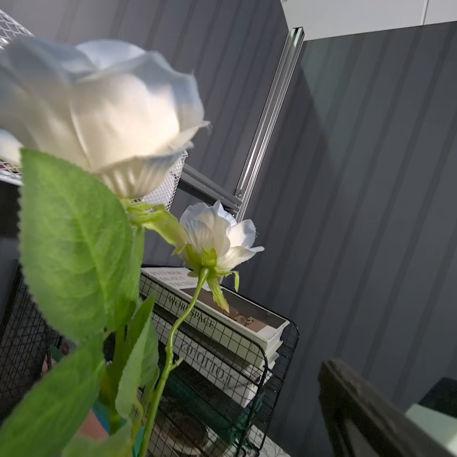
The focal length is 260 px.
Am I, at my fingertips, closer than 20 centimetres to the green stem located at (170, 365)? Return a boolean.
True
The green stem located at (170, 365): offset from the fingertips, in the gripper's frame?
Left 2.1 centimetres, then down 12.0 centimetres, then forward 9.2 centimetres
